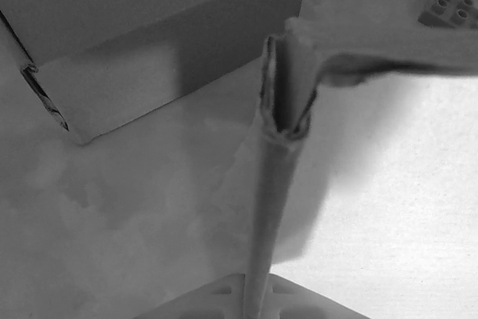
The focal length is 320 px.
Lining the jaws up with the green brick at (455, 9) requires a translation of 150 millimeters right and 81 millimeters up.
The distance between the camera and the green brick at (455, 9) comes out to 231 millimeters.
